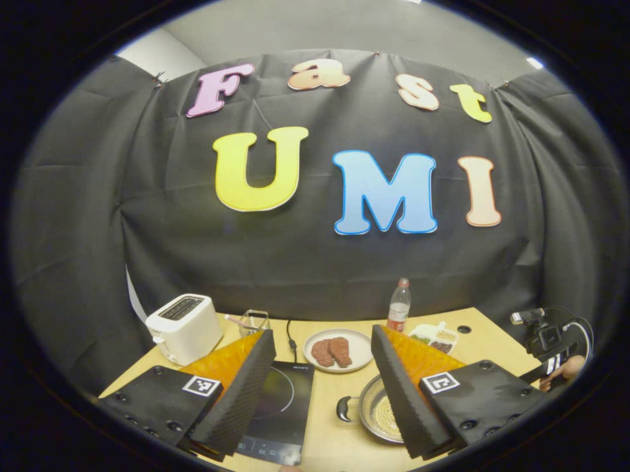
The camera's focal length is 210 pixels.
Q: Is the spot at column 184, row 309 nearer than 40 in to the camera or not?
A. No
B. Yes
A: B.
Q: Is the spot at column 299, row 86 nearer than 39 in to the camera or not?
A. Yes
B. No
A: A.
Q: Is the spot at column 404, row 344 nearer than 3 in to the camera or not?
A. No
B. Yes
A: A.
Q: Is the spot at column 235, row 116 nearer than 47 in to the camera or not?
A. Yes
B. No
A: A.
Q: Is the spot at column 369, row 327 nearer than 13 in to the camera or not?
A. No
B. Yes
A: A.
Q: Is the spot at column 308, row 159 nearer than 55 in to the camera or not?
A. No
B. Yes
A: B.
